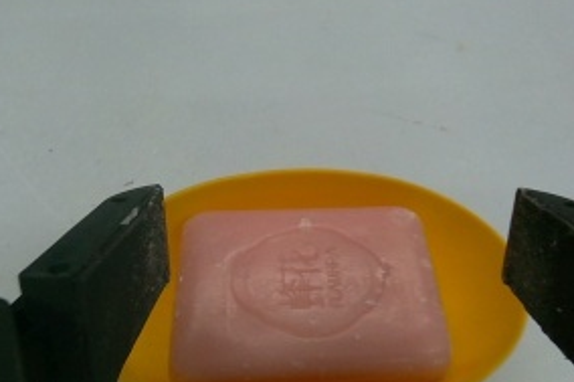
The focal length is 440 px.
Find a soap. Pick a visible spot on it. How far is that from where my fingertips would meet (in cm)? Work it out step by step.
Where the fingertips would meet: pixel (330, 215), depth ≈ 11.4 cm
Soap: pixel (310, 312), depth ≈ 11.9 cm
Forward = object depth − fingertip depth = 11.9 − 11.4 = 0.5 cm
Right of the fingertips ≈ -0.5 cm
Down from the fingertips ≈ 2.7 cm
Straight-line distance = √(forward² + right² + down²) = √(0.5² + (-0.5)² + 2.7²) = 2.8 cm
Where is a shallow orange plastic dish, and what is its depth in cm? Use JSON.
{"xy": [484, 312], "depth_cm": 13.3}
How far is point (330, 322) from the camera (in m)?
0.118
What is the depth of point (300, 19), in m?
0.271
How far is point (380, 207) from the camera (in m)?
0.140
